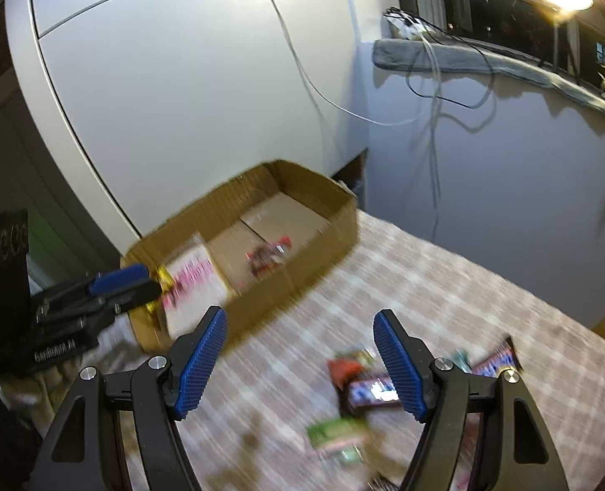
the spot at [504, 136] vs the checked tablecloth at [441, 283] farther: The spot at [504, 136]
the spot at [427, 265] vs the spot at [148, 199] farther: The spot at [148, 199]
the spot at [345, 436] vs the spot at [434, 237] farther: The spot at [434, 237]
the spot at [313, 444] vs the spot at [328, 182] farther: The spot at [328, 182]
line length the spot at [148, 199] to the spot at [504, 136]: 70cm
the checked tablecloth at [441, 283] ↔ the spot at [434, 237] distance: 57cm
